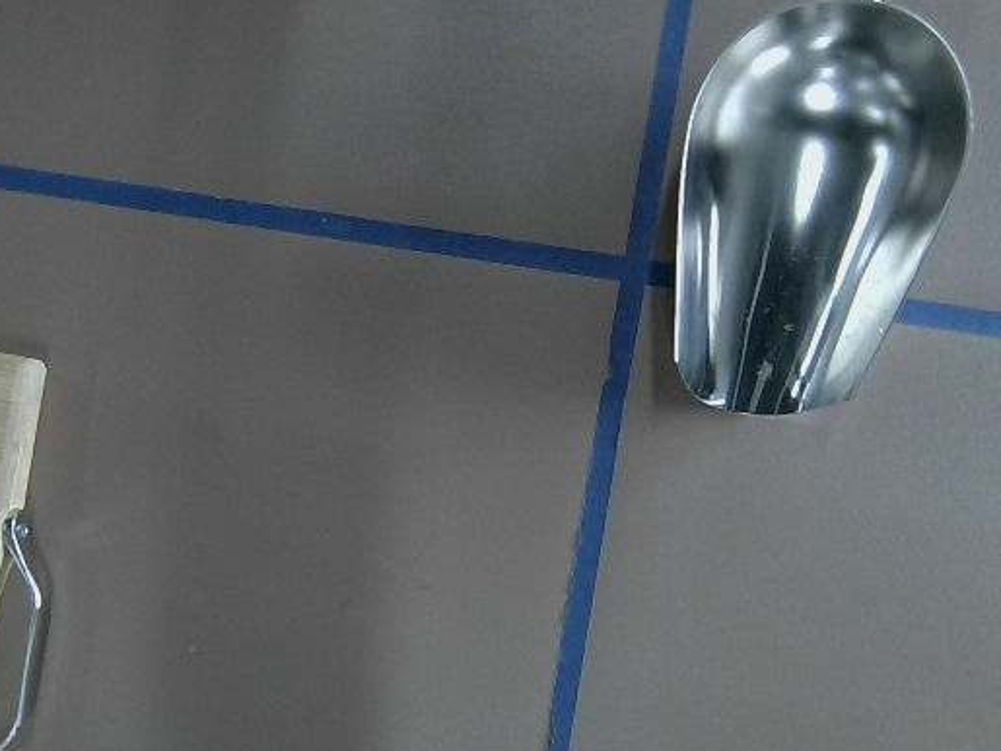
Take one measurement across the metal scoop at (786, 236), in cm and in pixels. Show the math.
Physical size: about 14.7 cm
Endpoints: (718, 405), (881, 3)
Apparent size = sqrt((881 - 718)^2 + (405 - 3)^2) = 434 px
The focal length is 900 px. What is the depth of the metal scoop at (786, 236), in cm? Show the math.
Distance from the camera = focal length * physical size / apparent size = 900 * 14.7 / 434 = 30.5 cm
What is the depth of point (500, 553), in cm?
35.7
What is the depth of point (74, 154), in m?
0.36
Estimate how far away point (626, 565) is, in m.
0.35
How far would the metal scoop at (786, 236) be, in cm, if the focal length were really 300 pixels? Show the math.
Distance from the camera = focal length * physical size / apparent size = 300 * 14.7 / 434 = 10.2 cm
